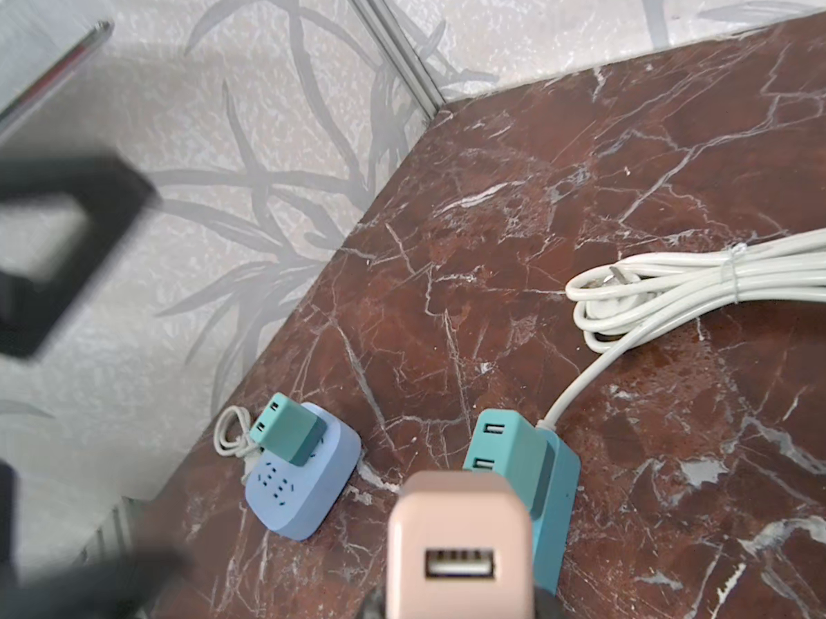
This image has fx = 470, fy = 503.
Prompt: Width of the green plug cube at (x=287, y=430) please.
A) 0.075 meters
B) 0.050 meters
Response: B

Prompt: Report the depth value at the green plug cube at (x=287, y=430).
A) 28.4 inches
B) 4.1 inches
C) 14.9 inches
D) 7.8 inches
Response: C

